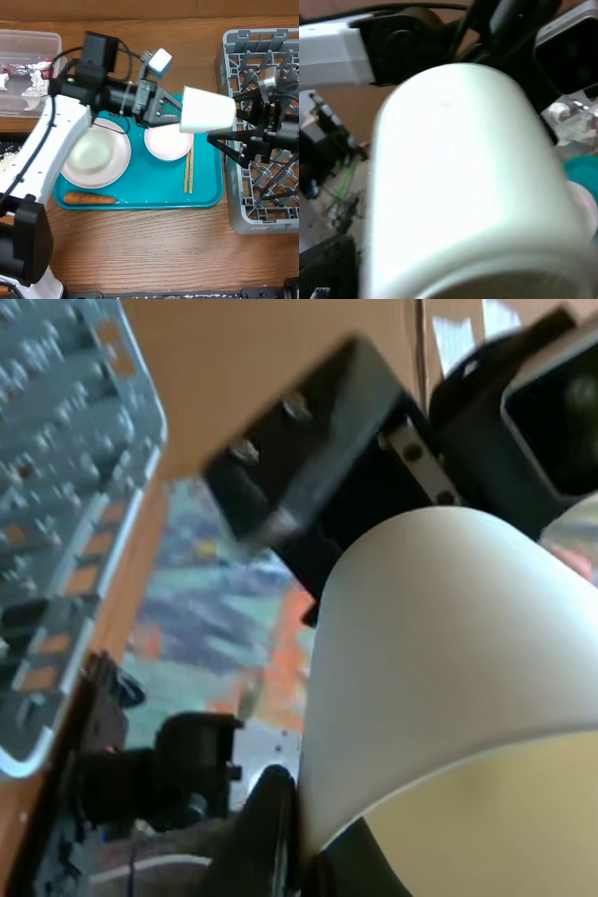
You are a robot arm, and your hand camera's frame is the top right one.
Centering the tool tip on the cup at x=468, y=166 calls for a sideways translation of 3 mm left.
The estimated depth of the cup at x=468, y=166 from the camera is 68 mm.
